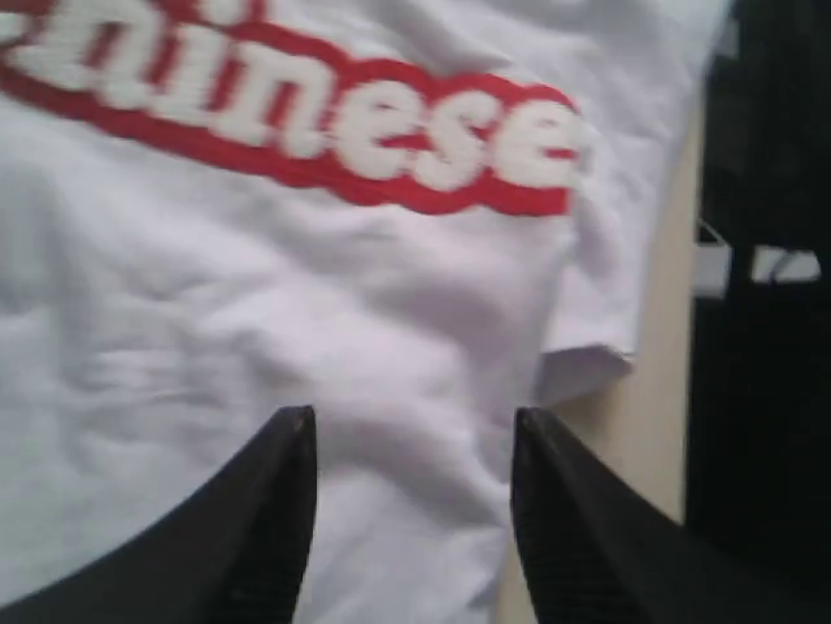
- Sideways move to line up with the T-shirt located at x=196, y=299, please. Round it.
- About 8 centimeters left.
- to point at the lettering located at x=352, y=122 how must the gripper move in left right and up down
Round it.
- 3 centimeters left and 4 centimeters up to line up with the lettering located at x=352, y=122.
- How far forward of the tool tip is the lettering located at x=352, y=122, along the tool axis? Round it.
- 16 centimeters from the fingertips.
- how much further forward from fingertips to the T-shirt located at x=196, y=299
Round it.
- 12 centimeters more.
